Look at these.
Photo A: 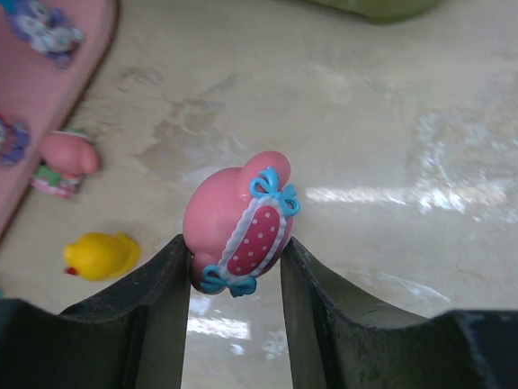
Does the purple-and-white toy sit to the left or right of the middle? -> left
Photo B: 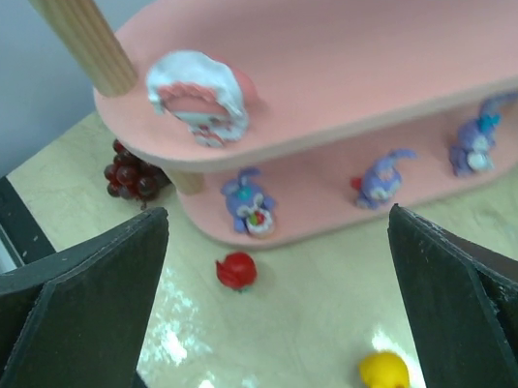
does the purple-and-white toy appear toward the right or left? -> right
